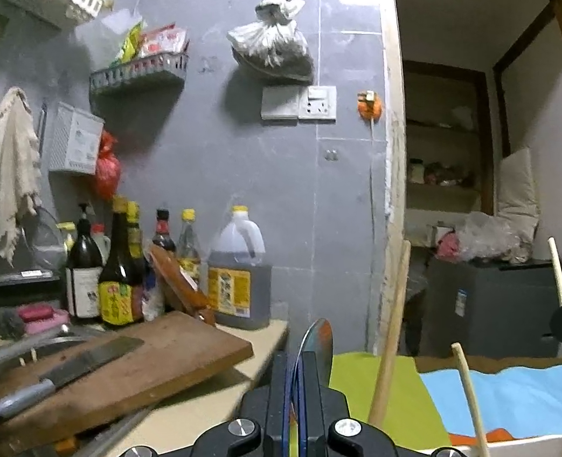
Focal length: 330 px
sensor-to-spot at pixel x=421, y=46 distance - 1793 mm.
direct distance the spoon at x=314, y=344–the cleaver at x=62, y=382 - 379 mm.
the cleaver at x=62, y=382 range from camera - 320 mm.
d(the worn wooden board at x=138, y=370, the spot at pixel x=423, y=186) - 1950 mm.
distant one of the spoon at x=314, y=344, the worn wooden board at x=138, y=370 - The worn wooden board.
